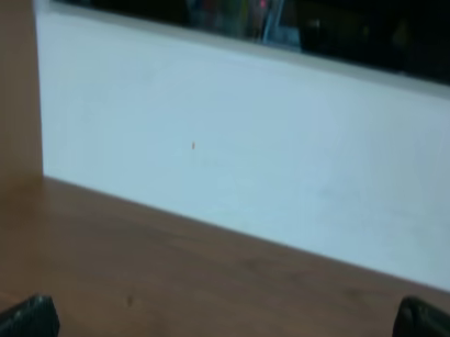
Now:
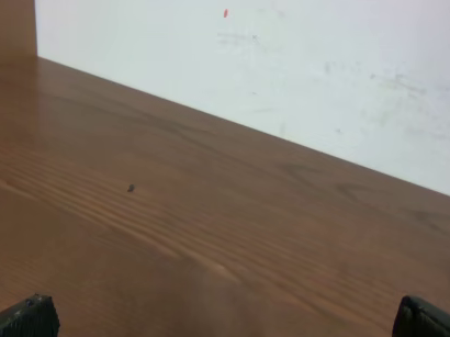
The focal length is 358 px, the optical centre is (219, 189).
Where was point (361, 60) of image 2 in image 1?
[298, 177]
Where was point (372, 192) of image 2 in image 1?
[316, 277]
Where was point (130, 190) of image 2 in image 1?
[129, 302]
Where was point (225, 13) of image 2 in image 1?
[193, 144]
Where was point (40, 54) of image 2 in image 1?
[45, 173]
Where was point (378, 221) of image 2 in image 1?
[318, 304]
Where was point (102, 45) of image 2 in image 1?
[97, 166]
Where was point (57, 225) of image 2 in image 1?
out of view
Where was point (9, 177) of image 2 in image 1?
hidden
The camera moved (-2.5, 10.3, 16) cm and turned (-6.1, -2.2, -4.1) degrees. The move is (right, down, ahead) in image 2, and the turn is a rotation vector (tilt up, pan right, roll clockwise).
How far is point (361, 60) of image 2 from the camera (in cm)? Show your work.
Match in image 1: (298, 177)
Lens distortion: small
Corrected for the turn = (298, 177) rotated by (6.1, 2.2, 4.1) degrees = (315, 145)
Parallax in y = 145 - 60 = 85 px
Pixels from centre = 145 - 189 = -44 px
Depth = (focal length · move down - pixels from centre · move ahead) / parallax = (358 · 10.3 - (-44) · 16) / 85 = (3687.4 - (-704)) / 85 = 4391.4 / 85 = 51.7 cm
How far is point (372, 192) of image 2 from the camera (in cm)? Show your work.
Match in image 1: (316, 277)
Lens distortion: small
Corrected for the turn = (316, 277) rotated by (6.1, 2.2, 4.1) degrees = (324, 245)
Parallax in y = 245 - 192 = 53 px
Pixels from centre = 245 - 189 = 56 px
Depth = (focal length · move down - pixels from centre · move ahead) / parallax = (358 · 10.3 - 56 · 16) / 53 = (3687.4 - 896) / 53 = 2791.4 / 53 = 52.7 cm
